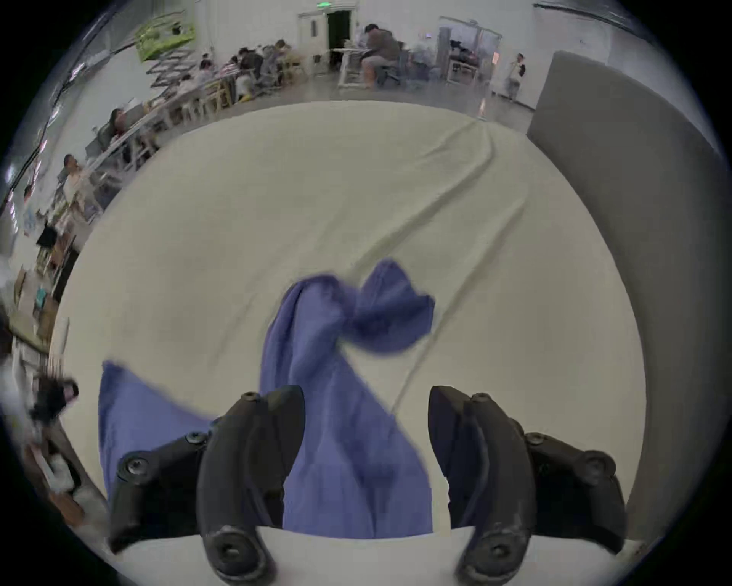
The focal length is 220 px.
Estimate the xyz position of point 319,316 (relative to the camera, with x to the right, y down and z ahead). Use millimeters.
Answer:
(-50, 25, 230)

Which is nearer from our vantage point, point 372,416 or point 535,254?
point 372,416

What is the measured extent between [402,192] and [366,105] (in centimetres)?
60.0

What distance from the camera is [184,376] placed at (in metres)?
0.203

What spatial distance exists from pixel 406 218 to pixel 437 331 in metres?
0.178

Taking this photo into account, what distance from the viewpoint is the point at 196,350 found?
21.9 cm

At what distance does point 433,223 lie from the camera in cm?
31.1

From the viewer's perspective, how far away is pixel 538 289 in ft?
0.862

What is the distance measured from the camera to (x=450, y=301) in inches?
9.96

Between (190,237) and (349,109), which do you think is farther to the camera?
(349,109)

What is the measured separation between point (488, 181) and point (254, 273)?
19.00 inches

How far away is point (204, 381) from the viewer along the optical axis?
0.203 meters

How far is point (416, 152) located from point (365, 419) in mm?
516

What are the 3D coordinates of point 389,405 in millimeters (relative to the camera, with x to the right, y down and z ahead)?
(23, 114, 200)

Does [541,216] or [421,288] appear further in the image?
[541,216]

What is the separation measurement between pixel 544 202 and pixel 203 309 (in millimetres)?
703

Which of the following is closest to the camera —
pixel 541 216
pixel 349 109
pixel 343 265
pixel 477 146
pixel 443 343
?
pixel 443 343

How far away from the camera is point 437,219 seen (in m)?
0.316

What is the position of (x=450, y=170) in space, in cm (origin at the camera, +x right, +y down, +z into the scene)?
(17.9, -25.8, 38.8)

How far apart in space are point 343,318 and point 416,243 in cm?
14.9

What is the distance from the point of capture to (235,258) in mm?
283

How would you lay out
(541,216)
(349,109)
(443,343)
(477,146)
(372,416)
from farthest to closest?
1. (349,109)
2. (477,146)
3. (541,216)
4. (443,343)
5. (372,416)

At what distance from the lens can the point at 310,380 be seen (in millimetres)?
210
